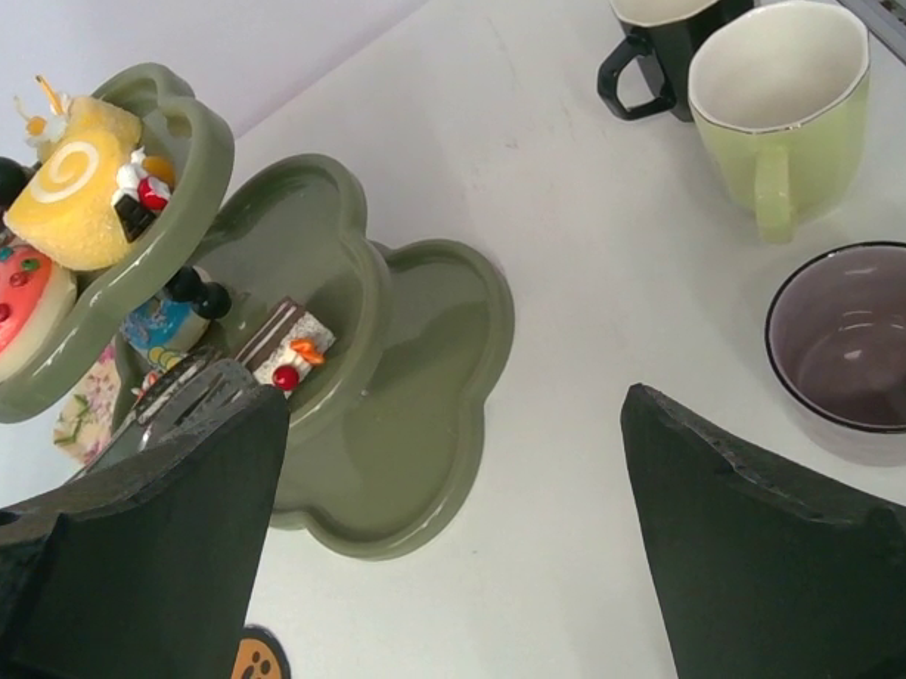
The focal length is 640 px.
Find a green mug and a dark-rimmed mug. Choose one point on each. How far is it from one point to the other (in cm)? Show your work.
Green mug: pixel (779, 67), depth ≈ 34.7 cm
Dark-rimmed mug: pixel (887, 328), depth ≈ 32.4 cm
Difference across the image ≈ 15.0 cm
Depth difference = 34.7 - 32.4 = 2.3 cm
Straight-line distance = sqrt(difference across the image^2 + depth difference^2) = sqrt(15.0^2 + 2.3^2) = 15.2 cm
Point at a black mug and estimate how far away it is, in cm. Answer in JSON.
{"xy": [675, 6], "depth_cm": 37.8}
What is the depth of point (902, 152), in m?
0.380
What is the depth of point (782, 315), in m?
0.300
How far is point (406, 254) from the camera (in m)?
0.533
